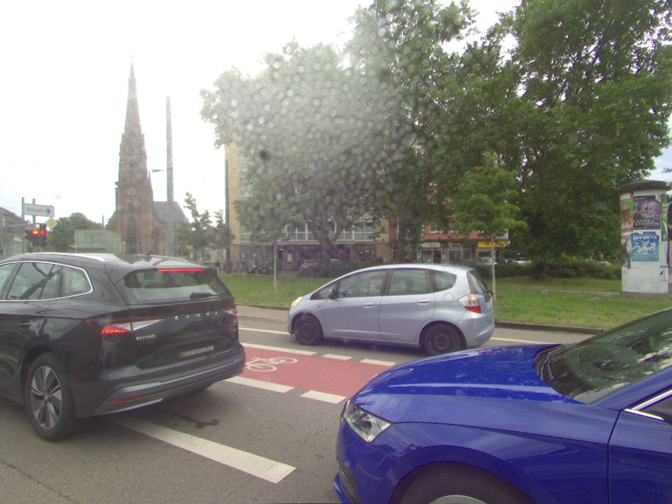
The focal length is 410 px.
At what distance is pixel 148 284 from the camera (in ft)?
11.9

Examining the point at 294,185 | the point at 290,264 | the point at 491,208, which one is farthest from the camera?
the point at 290,264

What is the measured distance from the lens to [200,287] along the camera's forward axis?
4.46 m

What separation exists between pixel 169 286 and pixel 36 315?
117 cm

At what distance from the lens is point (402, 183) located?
26740 millimetres

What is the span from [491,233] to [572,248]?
13860 mm

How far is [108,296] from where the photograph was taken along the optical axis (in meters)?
3.37

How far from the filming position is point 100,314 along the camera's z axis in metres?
3.20

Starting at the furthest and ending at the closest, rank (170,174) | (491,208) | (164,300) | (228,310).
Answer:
1. (170,174)
2. (491,208)
3. (228,310)
4. (164,300)

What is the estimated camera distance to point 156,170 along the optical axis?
22.2 metres

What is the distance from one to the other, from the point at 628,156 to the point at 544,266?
955 cm

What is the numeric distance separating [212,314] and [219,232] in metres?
34.4

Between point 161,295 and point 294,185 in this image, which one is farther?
point 294,185

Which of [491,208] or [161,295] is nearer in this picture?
[161,295]

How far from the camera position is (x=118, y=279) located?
11.3 ft

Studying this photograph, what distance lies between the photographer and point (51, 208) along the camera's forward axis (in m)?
19.2

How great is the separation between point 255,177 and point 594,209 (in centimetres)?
2625

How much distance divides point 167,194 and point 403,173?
1688 cm

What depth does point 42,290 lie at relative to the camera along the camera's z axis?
373cm

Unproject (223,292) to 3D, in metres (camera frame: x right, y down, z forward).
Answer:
(-1.19, 0.41, 4.28)

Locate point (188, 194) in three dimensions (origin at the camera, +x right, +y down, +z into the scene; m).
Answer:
(-10.22, -3.80, 27.97)

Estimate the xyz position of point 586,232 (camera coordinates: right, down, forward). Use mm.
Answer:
(13609, -987, 23414)

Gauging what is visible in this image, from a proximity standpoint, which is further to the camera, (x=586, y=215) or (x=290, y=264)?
(x=290, y=264)
